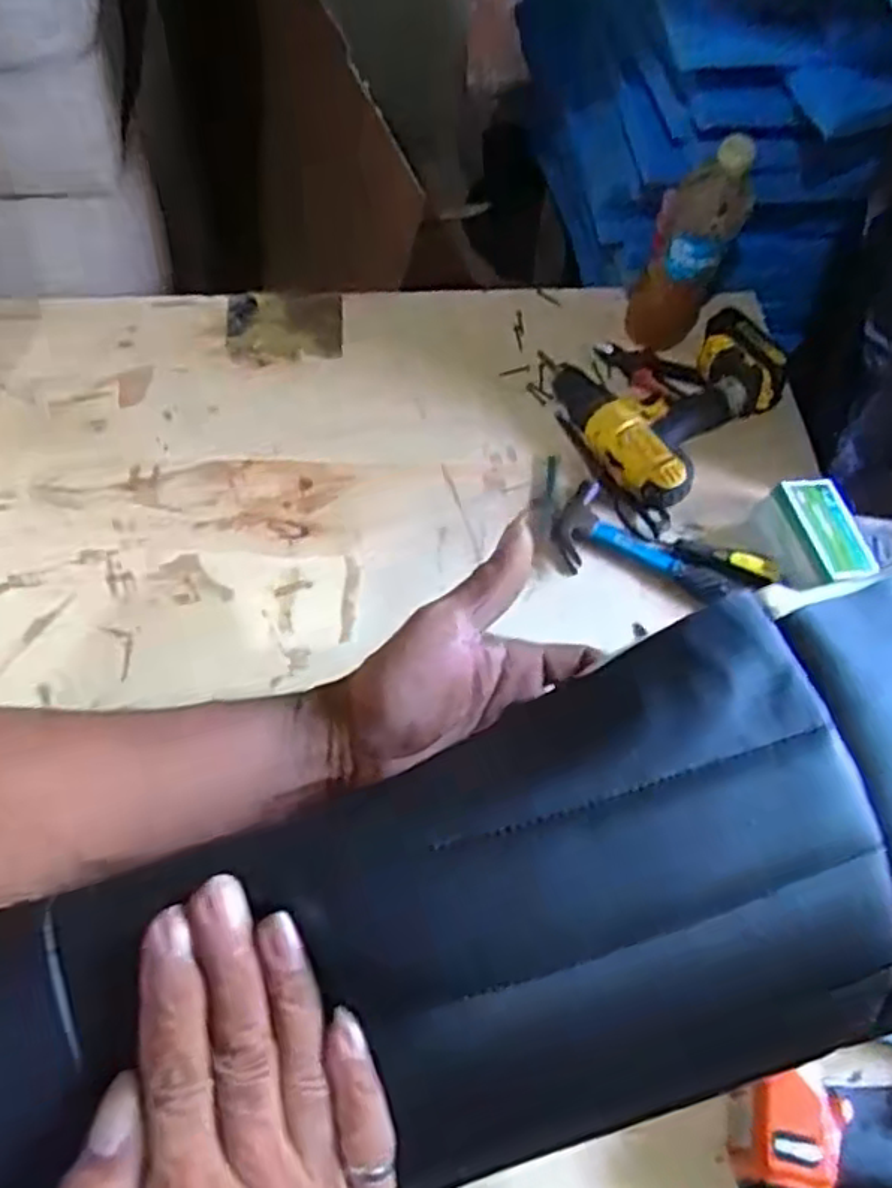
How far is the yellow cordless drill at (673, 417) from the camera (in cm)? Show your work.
Edge pixels: (748, 318), (594, 474)
True span ≈ 24.1 cm
Span in the image = √((748 - 594)² + (474 - 318)²) = 219 px
Focal length ≈ 830 px
Distance = focal length × true span / span in the image = 830 × 24.1 / 219 = 91.3 cm
